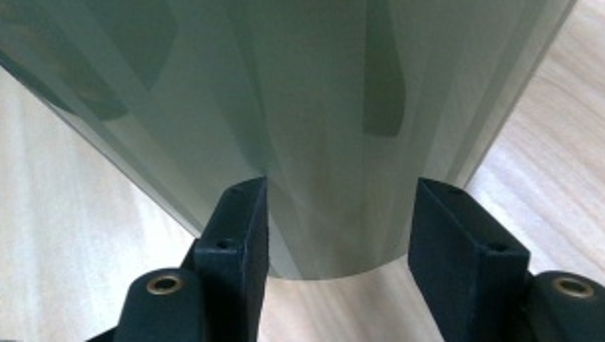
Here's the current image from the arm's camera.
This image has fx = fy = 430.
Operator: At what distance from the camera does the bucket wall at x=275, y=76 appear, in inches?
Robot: Roughly 3.8 inches.
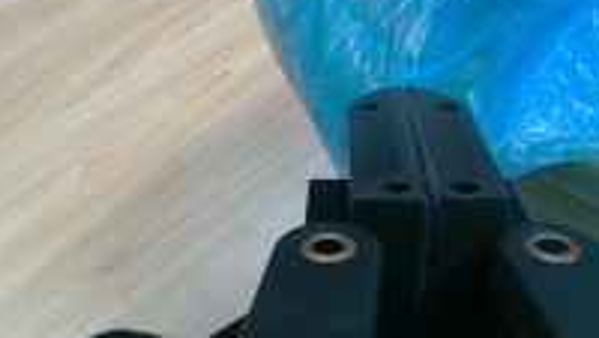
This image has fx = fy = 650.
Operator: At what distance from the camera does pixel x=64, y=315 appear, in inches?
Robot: Roughly 12.4 inches.
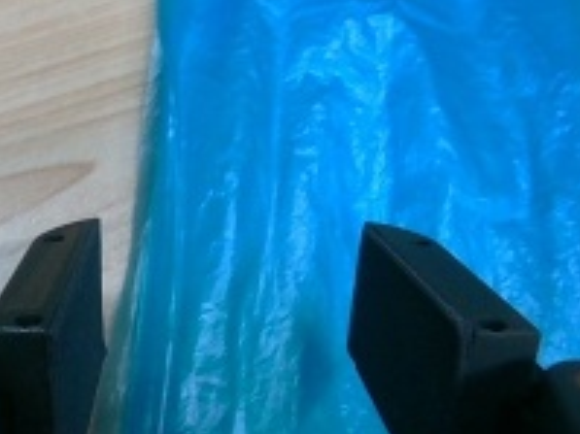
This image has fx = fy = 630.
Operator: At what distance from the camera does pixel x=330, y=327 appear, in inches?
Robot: Roughly 4.8 inches.
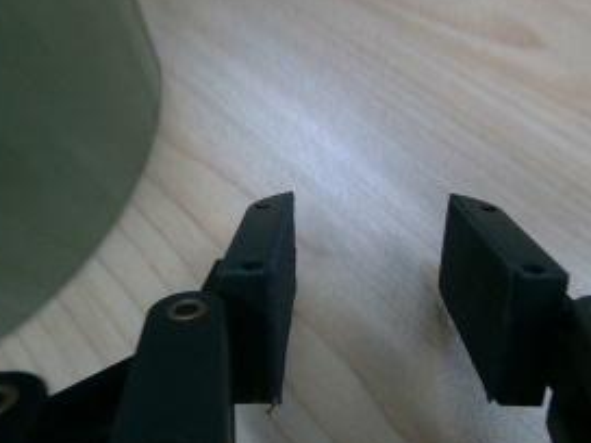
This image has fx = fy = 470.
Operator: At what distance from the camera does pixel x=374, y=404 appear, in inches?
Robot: Roughly 4.1 inches.
